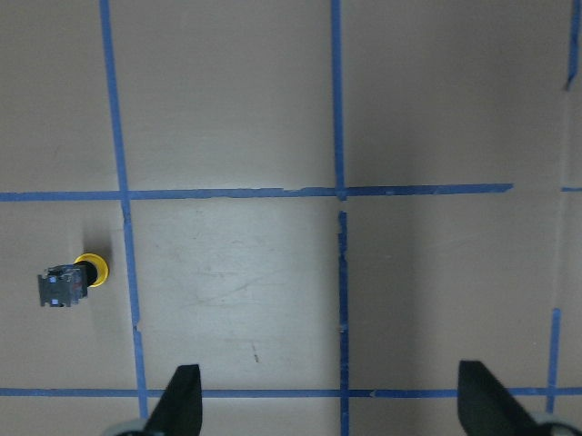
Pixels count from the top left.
Estimate the distance between the camera and the spot at pixel <501, 372>.
=> The camera is 49.3 cm from the spot at pixel <501, 372>.
What's the camera depth reading for the spot at pixel <423, 17>?
=> Roughly 43.3 cm from the viewpoint.
How far does the spot at pixel <380, 251> lie from the point of view of this shot?
=> Its depth is about 47.3 cm.
